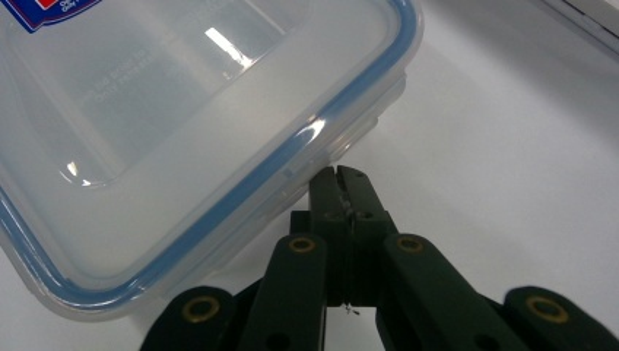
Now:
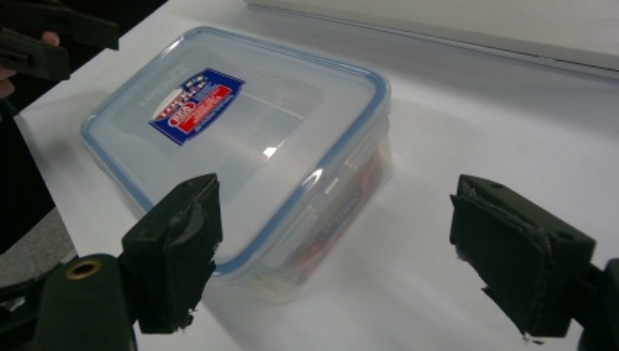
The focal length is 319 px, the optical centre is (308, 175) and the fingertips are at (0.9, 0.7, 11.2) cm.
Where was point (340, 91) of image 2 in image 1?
[344, 8]
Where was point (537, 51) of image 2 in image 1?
[588, 9]
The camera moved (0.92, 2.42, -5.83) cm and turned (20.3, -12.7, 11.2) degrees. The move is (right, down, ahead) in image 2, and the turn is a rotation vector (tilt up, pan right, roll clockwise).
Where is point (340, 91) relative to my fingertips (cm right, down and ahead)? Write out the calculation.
Match in image 1: (344, 8)
Lens distortion: small
With the camera's turn undone = (344, 8) rotated by (-20.3, 12.7, -11.2) degrees = (390, 120)
Disparity in x = 390 - 340 = 50 px
Pixels from centre = 390 - 308 = 82 px
Depth = (focal length × move right - pixels from centre × move ahead) / disparity = (319 × 0.92 - 82 × (-5.83)) / 50 = (293.48 - (-478.06)) / 50 = 771.54 / 50 = 15.4 cm
Right of the camera = (x - centre x) × depth / focal length = (340 - 308) × 15.4 / 319 = 1.5 cm
Down from the camera = (y - centre y) × depth / focal length = (91 - 175) × 15.4 / 319 = -4.1 cm
Offset = (right, down, depth) - fingertips = (1.5, -4.1, 15.4) - (0.9, 0.7, 11.2) = (0.6, -4.8, 4.2) cm
If I closed now, would that point be between the fingertips? no
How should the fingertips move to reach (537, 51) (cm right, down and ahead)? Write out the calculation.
Match in image 1: (588, 9)
Lens distortion: small
With the camera's turn undone = (588, 9) rotated by (-20.3, 12.7, -11.2) degrees = (649, 54)
Disparity in x = 649 - 537 = 112 px
Pixels from centre = 649 - 308 = 341 px
Depth = (focal length × move right - pixels from centre × move ahead) / disparity = (319 × 0.92 - 341 × (-5.83)) / 112 = (293.48 - (-1988.03)) / 112 = 2281.51 / 112 = 20.4 cm
Right of the camera ≈ 14.8 cm
Down from the camera ≈ -8.0 cm
Offset = (right, down, depth) - fingertips = (14.8, -8.0, 20.4) - (0.9, 0.7, 11.2) = (13.9, -8.7, 9.2) cm
If I closed now, would that point be between the fingertips? no
